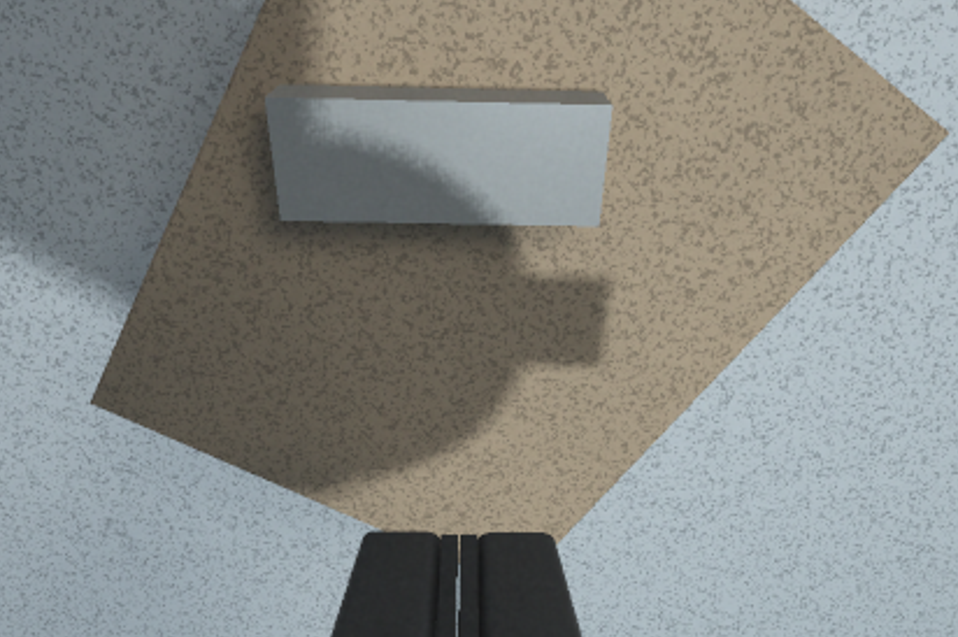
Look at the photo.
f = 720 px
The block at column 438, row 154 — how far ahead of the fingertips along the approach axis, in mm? 60 millimeters
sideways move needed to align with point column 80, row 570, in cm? Left 16.9 centimeters
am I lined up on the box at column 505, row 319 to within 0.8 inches Yes
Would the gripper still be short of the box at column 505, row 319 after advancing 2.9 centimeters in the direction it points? Yes
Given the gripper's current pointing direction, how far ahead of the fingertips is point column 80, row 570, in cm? 15.2 centimeters
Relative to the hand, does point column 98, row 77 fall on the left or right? Left
